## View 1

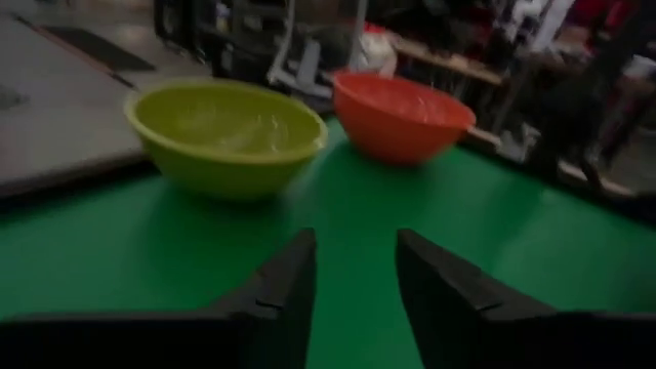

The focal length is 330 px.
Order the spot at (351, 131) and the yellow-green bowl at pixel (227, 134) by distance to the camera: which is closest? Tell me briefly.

It looks like the yellow-green bowl at pixel (227, 134) is nearer.

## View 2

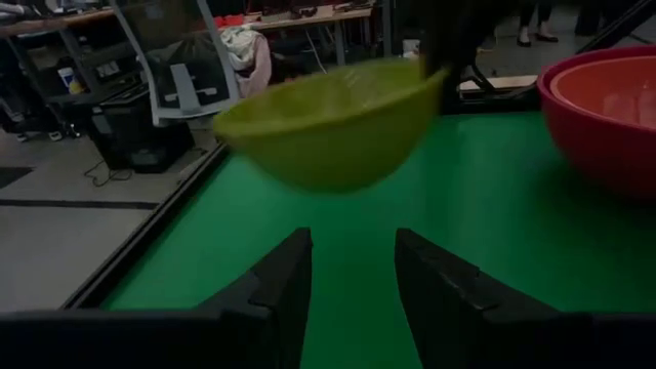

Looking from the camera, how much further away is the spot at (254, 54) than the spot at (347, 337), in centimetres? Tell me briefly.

Around 157.3 centimetres deeper.

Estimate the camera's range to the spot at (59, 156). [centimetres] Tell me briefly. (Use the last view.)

Depth: 292.0 centimetres.

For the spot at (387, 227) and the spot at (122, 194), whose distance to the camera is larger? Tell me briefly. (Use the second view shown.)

The spot at (122, 194) is further.

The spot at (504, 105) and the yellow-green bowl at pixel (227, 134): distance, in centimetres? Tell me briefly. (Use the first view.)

Close to 270.0 centimetres.

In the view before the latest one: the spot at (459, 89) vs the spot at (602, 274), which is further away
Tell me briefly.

Farther: the spot at (459, 89)

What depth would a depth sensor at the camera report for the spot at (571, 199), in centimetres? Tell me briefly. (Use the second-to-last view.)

I'd estimate 55.8 centimetres.

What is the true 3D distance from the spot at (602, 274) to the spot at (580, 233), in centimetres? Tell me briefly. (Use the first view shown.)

About 9.1 centimetres apart.

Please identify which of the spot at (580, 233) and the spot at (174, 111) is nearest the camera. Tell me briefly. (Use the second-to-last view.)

Looks like the spot at (174, 111).

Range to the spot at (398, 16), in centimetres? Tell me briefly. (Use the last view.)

Around 277.8 centimetres.

